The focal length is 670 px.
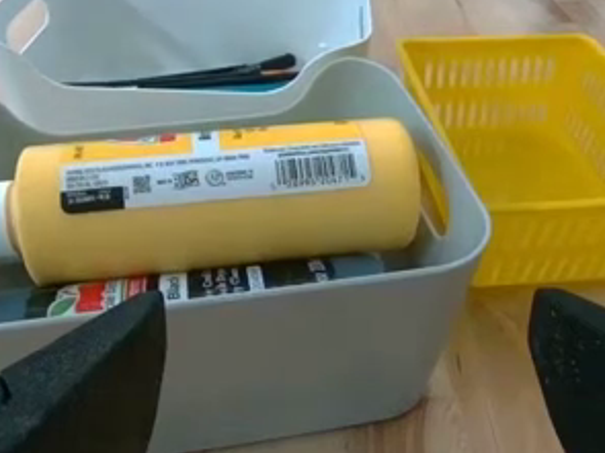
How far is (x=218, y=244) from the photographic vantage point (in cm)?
22.4

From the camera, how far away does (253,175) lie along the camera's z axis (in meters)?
0.22

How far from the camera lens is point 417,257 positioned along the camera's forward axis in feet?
0.80

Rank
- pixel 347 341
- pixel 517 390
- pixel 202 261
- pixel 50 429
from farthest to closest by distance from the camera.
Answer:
1. pixel 517 390
2. pixel 202 261
3. pixel 347 341
4. pixel 50 429

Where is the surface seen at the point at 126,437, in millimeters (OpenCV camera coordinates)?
(-23, 28, 87)

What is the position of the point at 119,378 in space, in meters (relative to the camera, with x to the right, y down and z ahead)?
(-0.023, 0.019, 0.084)

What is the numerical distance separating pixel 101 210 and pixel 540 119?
27.7 cm

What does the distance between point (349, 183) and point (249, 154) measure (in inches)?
1.39

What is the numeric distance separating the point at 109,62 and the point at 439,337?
0.31m

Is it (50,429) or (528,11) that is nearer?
(50,429)

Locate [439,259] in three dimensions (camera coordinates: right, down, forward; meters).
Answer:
(0.047, 0.011, 0.229)

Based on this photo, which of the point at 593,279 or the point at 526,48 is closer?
the point at 593,279

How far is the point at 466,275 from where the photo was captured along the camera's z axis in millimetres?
198

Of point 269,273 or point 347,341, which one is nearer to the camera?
point 347,341

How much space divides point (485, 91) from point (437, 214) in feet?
0.55

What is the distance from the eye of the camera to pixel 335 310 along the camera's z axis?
192mm

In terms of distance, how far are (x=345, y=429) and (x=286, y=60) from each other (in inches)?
10.49

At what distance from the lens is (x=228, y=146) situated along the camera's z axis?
0.23 meters

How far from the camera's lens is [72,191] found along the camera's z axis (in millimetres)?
216

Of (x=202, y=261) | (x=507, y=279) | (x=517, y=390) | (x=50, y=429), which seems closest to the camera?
(x=50, y=429)

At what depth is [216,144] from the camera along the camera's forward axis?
22.6cm

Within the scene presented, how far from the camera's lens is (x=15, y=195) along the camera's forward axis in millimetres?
215

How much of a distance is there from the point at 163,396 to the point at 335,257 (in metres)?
0.07
